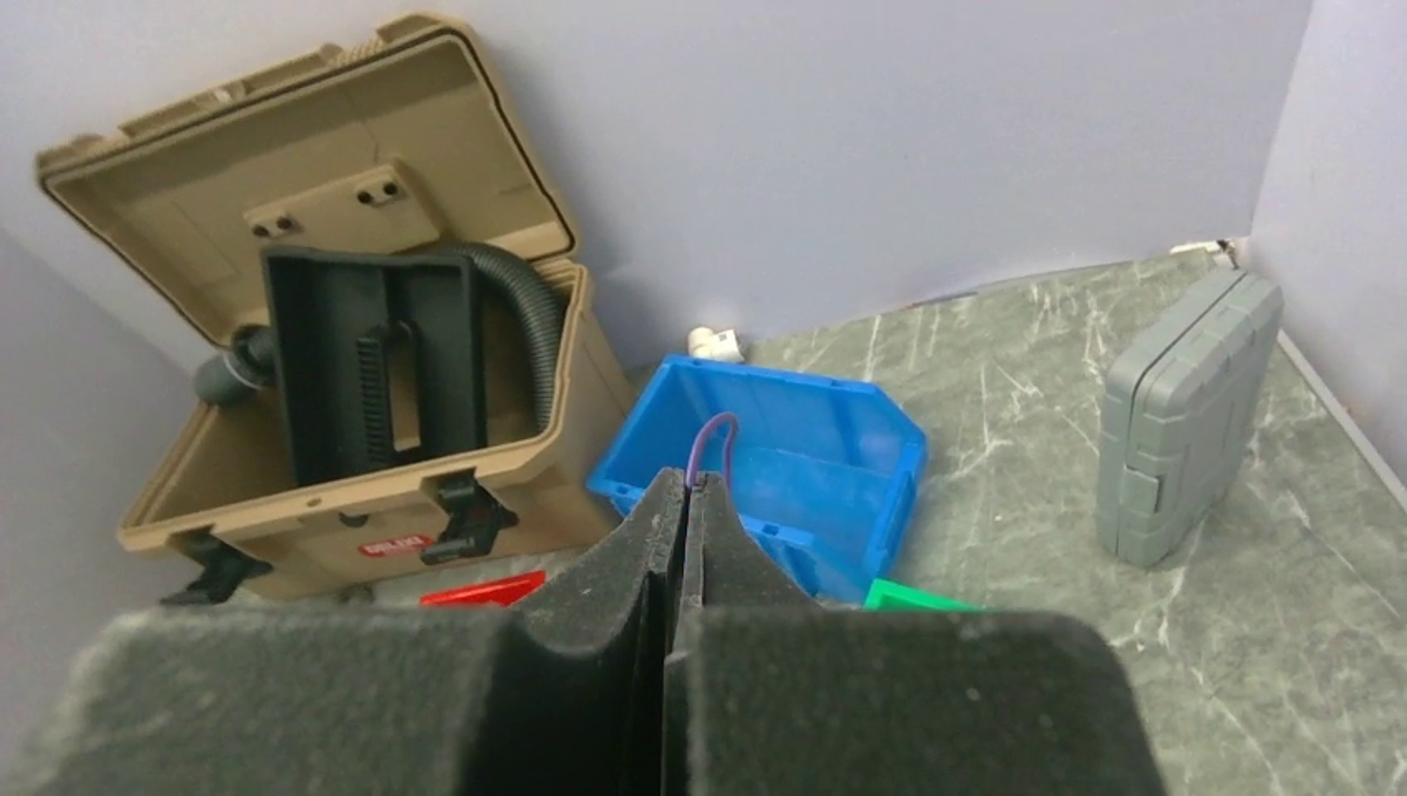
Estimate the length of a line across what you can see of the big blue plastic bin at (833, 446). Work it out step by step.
Actual span ≈ 25.0 cm
Edges: (637, 403), (908, 517)
Span in pixels = √((908 - 637)² + (517 - 403)²) = 294 px
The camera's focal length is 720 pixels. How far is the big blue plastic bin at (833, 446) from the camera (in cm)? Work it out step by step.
Distance = focal length · actual span / span in pixels = 720 · 25.0 / 294 = 61.2 cm
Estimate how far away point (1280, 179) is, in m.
0.637
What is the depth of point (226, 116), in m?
0.605
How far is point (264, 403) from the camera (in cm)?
79.2
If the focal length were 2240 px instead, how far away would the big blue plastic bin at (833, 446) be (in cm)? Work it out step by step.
Distance = focal length · actual span / span in pixels = 2240 · 25.0 / 294 = 190.5 cm
